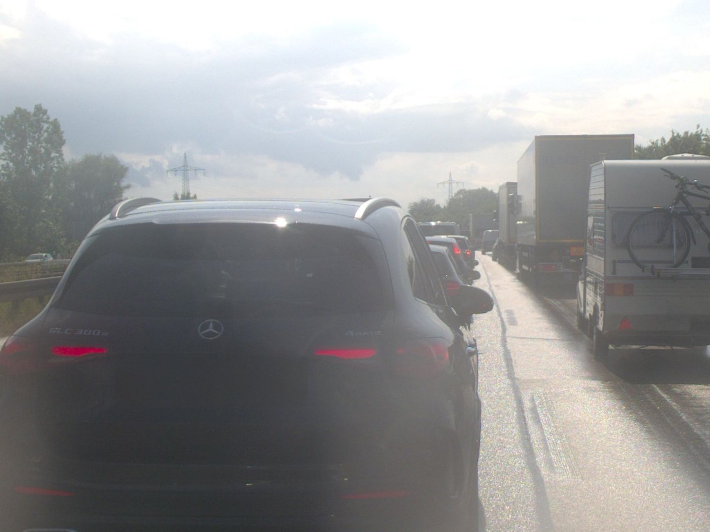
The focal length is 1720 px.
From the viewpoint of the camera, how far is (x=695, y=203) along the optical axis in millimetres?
19127

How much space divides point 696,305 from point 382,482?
13.8 metres

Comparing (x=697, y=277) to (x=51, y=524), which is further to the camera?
(x=697, y=277)

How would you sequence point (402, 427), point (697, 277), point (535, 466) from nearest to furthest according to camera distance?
point (402, 427) → point (535, 466) → point (697, 277)

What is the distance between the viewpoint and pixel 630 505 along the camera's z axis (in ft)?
31.8

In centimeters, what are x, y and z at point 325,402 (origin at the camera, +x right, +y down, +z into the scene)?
(-10, 46, 587)

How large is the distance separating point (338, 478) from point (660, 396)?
1389 centimetres

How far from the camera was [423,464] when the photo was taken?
5.83m

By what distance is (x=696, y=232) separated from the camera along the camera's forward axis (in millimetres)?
19179

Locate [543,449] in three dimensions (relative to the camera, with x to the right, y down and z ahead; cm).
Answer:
(135, 130, 1229)

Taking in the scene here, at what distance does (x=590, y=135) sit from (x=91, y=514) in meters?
38.8

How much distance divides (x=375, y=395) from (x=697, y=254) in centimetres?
1376

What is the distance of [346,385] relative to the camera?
18.9ft

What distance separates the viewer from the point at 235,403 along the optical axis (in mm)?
5884

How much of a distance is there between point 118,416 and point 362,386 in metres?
0.85

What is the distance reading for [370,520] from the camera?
591 cm

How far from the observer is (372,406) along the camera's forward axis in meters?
5.87

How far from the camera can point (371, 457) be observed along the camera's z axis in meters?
5.83

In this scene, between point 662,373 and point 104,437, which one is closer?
point 104,437

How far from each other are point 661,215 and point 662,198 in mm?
201

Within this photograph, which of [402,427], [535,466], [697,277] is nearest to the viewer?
[402,427]

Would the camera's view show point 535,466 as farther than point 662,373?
No

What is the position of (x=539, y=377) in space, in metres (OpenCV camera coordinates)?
(1.93, 1.17, 18.00)
